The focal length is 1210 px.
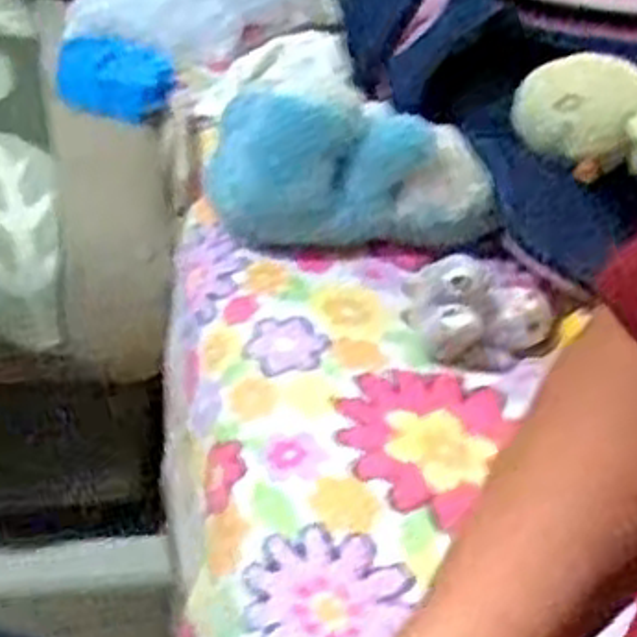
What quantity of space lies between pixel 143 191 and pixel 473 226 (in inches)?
17.50

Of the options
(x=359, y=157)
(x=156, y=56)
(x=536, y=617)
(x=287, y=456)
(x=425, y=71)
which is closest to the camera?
(x=536, y=617)

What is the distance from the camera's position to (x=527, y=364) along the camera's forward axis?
0.792m

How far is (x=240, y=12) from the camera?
47.71 inches

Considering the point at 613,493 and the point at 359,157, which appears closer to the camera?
the point at 613,493

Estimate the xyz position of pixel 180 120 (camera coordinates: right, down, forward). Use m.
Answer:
(-0.127, -0.180, 1.114)

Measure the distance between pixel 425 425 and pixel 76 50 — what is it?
0.601 metres

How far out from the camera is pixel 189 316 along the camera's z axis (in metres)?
0.908

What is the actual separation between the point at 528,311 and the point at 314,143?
18.9 cm

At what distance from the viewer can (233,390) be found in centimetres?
79.5

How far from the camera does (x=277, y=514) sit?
685mm

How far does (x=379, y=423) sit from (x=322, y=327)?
0.344 ft

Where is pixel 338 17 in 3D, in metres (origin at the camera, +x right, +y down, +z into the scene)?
(0.020, -0.301, 1.236)

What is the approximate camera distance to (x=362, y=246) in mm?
891

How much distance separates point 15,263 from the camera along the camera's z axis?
974 mm

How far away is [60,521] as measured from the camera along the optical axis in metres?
1.161

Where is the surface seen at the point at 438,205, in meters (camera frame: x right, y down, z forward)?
(0.087, -0.081, 0.887)

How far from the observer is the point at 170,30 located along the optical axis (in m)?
1.168

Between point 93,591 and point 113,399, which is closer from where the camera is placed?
point 113,399

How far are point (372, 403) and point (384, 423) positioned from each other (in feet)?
0.067

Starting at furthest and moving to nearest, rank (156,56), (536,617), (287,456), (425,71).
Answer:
(156,56) > (425,71) > (287,456) > (536,617)

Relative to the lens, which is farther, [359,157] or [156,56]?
[156,56]

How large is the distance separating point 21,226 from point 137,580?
1.345 ft
